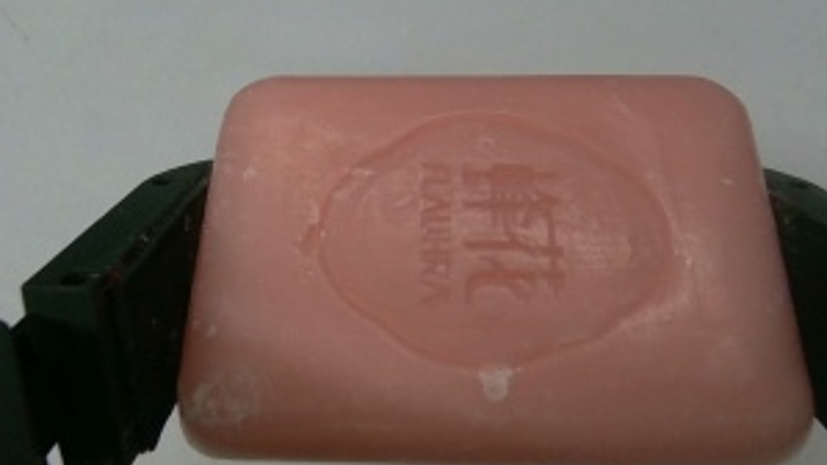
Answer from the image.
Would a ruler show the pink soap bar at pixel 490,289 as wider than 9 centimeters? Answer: no
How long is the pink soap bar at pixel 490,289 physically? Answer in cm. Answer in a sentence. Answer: The estimated length of the pink soap bar at pixel 490,289 is 7.4 centimeters.
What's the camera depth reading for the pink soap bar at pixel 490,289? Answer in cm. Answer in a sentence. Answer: Relative to the camera, the pink soap bar at pixel 490,289 sits at a depth of 7.2 centimeters.
